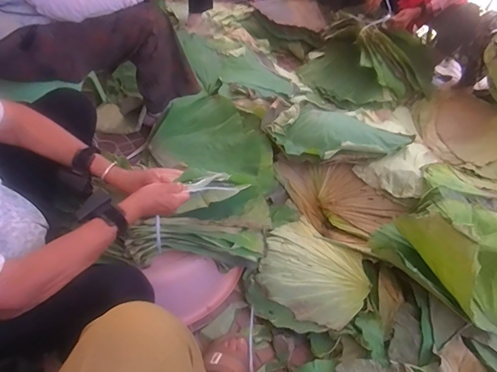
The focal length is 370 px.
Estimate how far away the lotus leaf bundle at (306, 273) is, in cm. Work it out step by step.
Edge pixels: (266, 242), (363, 304)
Real size ≈ 31.5 cm
Size in pixels = √((363 − 266)² + (304 − 242)²) = 115 px
Depth = focal length × real size / size in pixels = 370 × 31.5 / 115 = 101.3 cm
